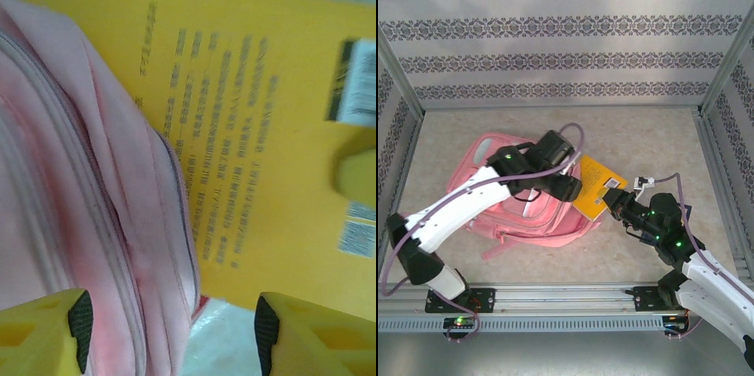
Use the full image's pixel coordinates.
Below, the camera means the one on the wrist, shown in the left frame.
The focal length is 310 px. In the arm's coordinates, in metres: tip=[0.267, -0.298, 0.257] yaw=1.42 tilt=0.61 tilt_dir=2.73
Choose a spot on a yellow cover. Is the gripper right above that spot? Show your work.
Yellow cover: pixel (272, 157)
Spot straight below the gripper: (154, 282)
Gap right in the image ≈ 0.045 m
Gap up in the image ≈ 0.053 m
Image right, in the arm's axes = (cos(yaw), sin(yaw)) = (cos(1.42), sin(1.42)) = (0.150, 0.989)
Image up, in the arm's axes = (-sin(yaw), cos(yaw)) = (-0.989, 0.150)
Move = gap right × image right + gap up × image up = 0.045 × (0.150, 0.989) + 0.053 × (-0.989, 0.150) = (-0.046, 0.052) m
Goal = tip + move = (0.267, -0.298) + (-0.046, 0.052) = (0.221, -0.246) m
Length of the move = √((-0.046)² + 0.052²) = 0.069 m
Lined up (within 0.02 m)? 0.069 ≥ 0.02, so no
